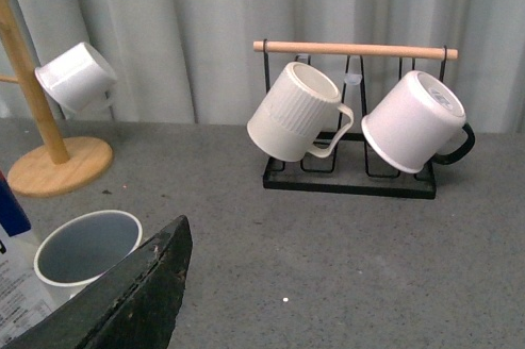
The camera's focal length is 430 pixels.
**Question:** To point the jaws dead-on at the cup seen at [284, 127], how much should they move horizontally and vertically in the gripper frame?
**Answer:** Left 2.1 inches, then down 6.7 inches

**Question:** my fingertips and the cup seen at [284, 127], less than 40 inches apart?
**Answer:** Yes

